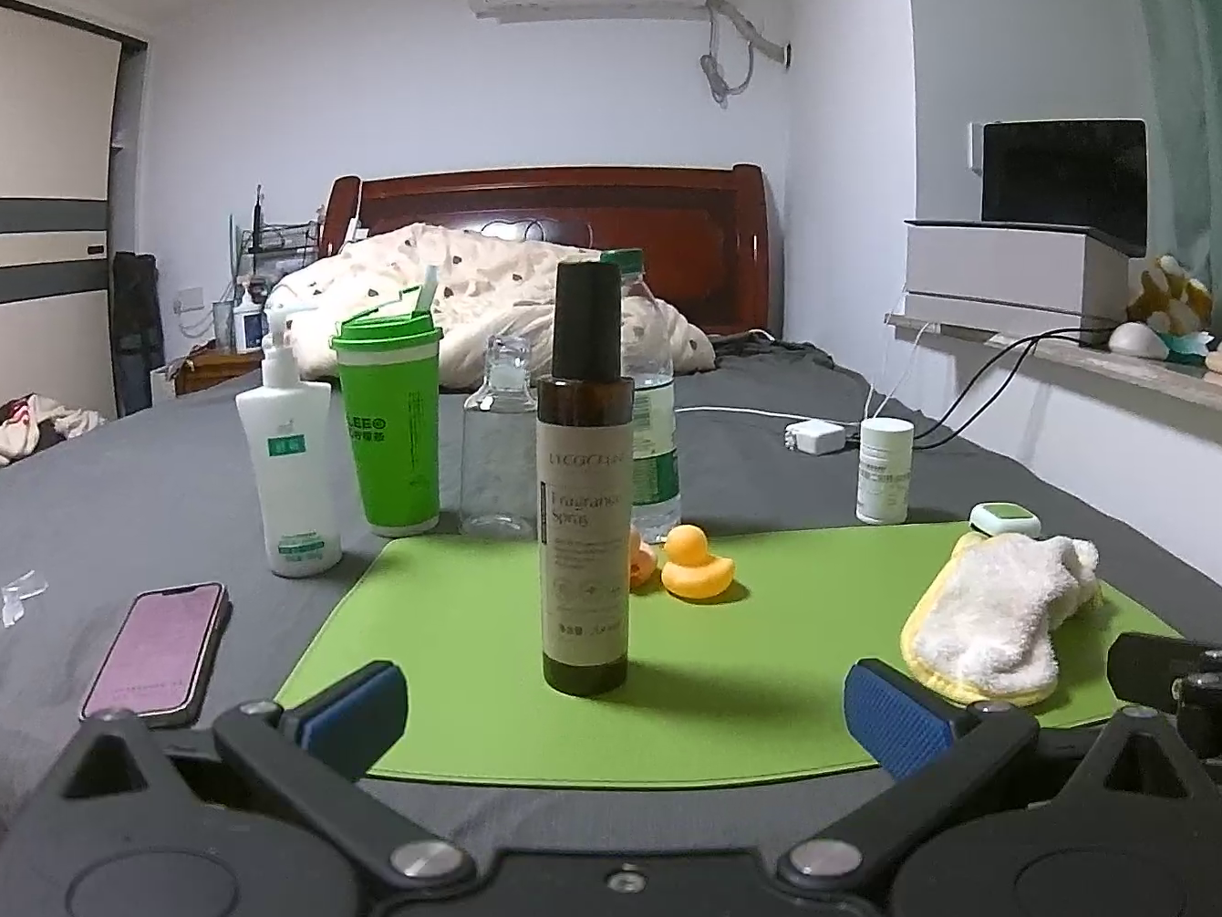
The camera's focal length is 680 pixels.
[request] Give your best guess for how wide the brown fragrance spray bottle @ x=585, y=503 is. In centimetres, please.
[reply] Roughly 4.3 cm.
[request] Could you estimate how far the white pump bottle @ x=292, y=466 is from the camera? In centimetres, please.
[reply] Roughly 43.4 cm.
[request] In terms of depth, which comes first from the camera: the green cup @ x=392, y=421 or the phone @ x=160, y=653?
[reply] The phone.
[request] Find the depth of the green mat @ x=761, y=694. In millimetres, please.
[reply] Roughly 328 mm.
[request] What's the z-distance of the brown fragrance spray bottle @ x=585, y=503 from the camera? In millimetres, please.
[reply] Roughly 301 mm.
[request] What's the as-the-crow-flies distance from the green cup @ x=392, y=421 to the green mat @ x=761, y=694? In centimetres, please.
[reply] Roughly 34.2 cm.
